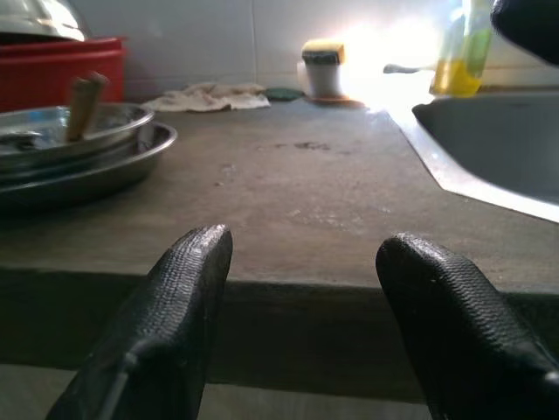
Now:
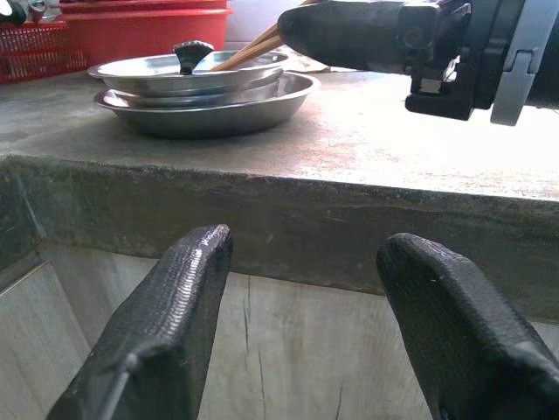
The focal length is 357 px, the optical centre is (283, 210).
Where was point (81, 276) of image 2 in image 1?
out of view
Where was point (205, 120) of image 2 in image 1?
[13, 199]
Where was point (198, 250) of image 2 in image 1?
on the gripper
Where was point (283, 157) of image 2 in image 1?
[99, 238]
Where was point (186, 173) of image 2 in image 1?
out of view
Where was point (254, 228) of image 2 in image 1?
[63, 325]
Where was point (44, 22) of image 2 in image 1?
out of view
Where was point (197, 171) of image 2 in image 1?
out of view
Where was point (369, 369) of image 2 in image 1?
out of view
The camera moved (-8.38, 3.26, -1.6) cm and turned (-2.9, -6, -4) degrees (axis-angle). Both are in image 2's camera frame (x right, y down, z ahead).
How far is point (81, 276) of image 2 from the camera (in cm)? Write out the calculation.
Same point in image 1: out of view, so can't triangulate
Estimated depth: about 30.0 cm
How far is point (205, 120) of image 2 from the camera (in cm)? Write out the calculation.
Same point in image 1: (13, 199)
Lens distortion: small
Without the rotation = (13, 199) rotated by (2.9, 6, 4) degrees = (69, 166)
Parallax in x = 69 - 205 = -136 px
Pixels from centre = 69 - 283 = -214 px
Depth = (focal length * move right - pixels from centre * move ahead) / parallax = (357 * (-8.38) - (-214) * (-1.6)) / (-136) = (-2991.66 - 342.4) / (-136) = -3334.06 / (-136) = 24.5 cm
